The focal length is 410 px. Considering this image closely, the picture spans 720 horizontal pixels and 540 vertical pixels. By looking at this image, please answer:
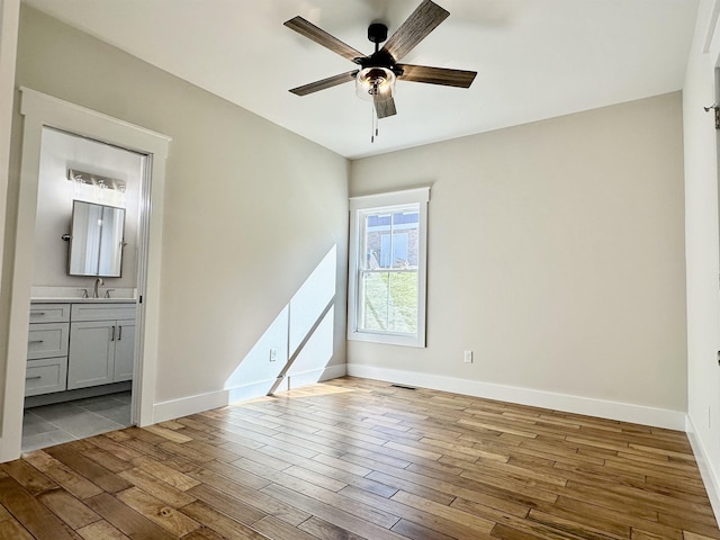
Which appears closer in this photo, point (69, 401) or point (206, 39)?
point (206, 39)

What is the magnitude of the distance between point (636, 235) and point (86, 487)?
420 cm

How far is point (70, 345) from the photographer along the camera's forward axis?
378 cm

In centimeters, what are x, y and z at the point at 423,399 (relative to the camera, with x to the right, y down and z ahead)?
(62, 126, 398)

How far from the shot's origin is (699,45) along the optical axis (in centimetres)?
249

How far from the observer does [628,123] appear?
3.52m

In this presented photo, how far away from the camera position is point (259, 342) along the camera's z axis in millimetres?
3984

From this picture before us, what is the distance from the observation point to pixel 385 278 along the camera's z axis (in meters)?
4.94

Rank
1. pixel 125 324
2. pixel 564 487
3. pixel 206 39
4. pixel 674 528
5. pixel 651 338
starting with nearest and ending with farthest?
pixel 674 528 < pixel 564 487 < pixel 206 39 < pixel 651 338 < pixel 125 324

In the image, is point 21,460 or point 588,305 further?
point 588,305

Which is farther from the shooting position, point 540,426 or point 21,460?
point 540,426

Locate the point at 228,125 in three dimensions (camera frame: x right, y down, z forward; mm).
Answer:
(-1187, -1309, 3717)

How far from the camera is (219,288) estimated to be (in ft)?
11.9

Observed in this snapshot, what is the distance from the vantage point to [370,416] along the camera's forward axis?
3410 millimetres

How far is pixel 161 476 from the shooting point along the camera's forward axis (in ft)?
7.44

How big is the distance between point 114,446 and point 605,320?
3.89m

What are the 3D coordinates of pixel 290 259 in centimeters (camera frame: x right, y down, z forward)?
(-73, -11, 435)

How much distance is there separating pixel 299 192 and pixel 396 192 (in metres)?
1.12

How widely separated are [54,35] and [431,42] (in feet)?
8.04

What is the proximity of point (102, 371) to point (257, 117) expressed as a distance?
289cm

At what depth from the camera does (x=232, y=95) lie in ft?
11.8

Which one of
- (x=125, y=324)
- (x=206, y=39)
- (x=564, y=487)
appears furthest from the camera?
(x=125, y=324)

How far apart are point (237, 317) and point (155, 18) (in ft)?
7.75
